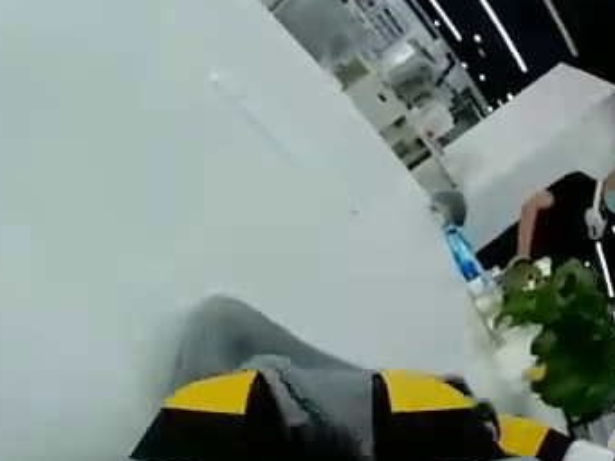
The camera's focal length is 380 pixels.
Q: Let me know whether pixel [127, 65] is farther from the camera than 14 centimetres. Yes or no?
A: Yes.
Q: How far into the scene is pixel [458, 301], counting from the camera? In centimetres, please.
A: Estimated at 69.8 centimetres.
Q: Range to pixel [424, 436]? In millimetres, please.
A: 74 millimetres or so.
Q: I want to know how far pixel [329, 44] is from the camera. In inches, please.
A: 87.2 inches.
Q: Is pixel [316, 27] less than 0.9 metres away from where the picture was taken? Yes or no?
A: No.
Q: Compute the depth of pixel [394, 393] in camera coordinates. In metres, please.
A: Roughly 0.095 metres.
